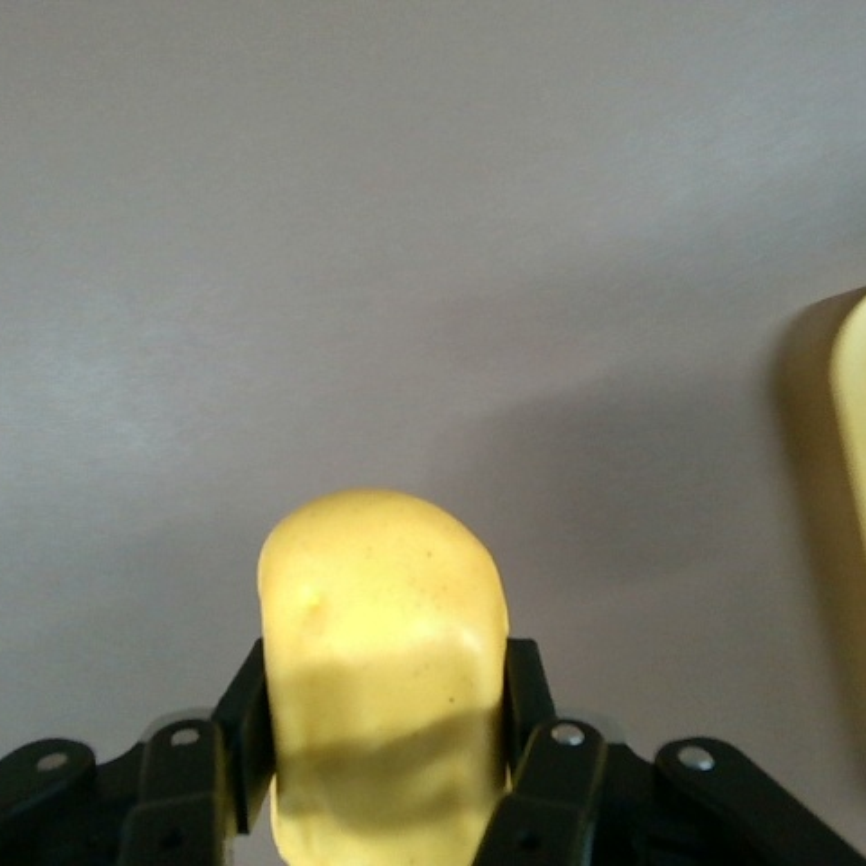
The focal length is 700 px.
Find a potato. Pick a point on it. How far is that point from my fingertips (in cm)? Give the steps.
Where the fingertips would meet: at (396, 705), depth ≈ 16.4 cm
Potato: at (381, 632), depth ≈ 13.4 cm
Ahead = object depth − fingertip depth = 13.4 − 16.4 = -3.0 cm
Right of the fingertips ≈ -0.1 cm
Down from the fingertips ≈ -2.5 cm
Distance = √(ahead² + right² + down²) = √((-3.0)² + (-0.1)² + (-2.5)²) = 3.9 cm
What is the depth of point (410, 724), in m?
0.133
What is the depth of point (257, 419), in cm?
30.1
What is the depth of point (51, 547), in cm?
30.5
